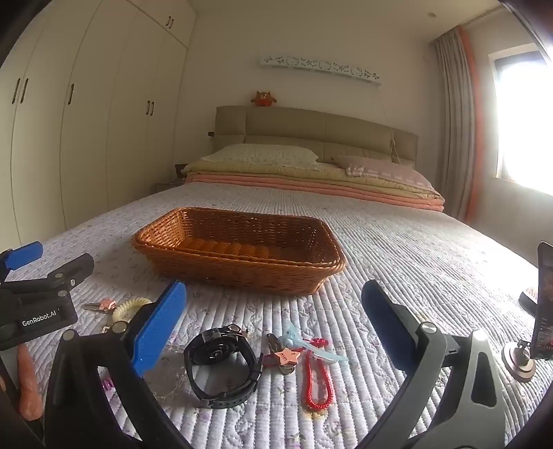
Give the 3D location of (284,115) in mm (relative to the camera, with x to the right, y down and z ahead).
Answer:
(78, -919, 1634)

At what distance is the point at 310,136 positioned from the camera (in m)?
1.650

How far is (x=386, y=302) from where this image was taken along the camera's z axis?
0.079 metres

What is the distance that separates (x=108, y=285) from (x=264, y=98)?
6.209 feet

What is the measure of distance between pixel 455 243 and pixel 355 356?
68.1 cm

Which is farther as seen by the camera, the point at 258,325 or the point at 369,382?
the point at 258,325

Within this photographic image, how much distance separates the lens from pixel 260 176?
3.945ft

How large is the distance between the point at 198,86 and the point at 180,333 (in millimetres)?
2246

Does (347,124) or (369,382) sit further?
(347,124)

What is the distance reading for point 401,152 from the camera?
1.623 m

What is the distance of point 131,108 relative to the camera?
1156 mm

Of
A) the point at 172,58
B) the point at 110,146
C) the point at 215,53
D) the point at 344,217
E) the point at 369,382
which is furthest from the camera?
the point at 215,53

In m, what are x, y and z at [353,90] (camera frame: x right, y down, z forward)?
(0.737, -1.268, 1.628)

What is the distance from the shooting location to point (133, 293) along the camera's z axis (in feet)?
0.745

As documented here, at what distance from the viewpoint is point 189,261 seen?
23.1cm

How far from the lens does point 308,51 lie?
5.044 ft

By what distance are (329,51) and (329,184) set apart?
1.511 m

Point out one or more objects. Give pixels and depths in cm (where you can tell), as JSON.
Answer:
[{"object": "blue ribbon charm", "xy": [294, 337], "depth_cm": 20.1}, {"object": "red bead strand", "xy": [318, 383]}, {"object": "black watch", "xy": [221, 366], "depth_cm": 15.7}]
